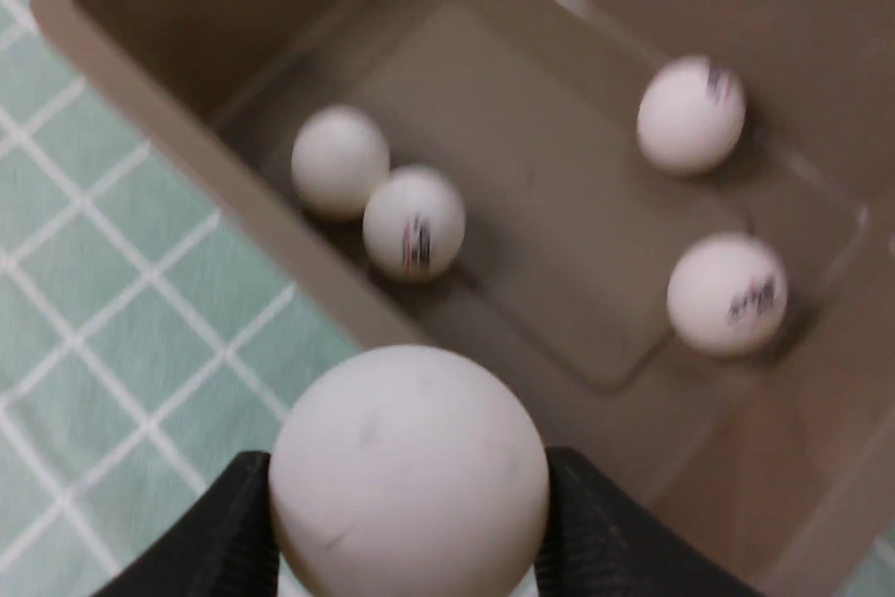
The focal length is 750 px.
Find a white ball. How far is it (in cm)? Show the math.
Pixel: (410, 467)
Opposite edges: (269, 471), (547, 471)
Apparent size = 547 - 269 = 278 px
Actual size: about 3.8 cm
Distance from the camera = focal length * actual size / apparent size = 750 * 3.8 / 278 = 10.3 cm
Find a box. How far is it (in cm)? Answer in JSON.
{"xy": [746, 444], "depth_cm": 23.4}
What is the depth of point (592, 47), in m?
0.317
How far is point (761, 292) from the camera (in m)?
0.253
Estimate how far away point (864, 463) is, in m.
0.181
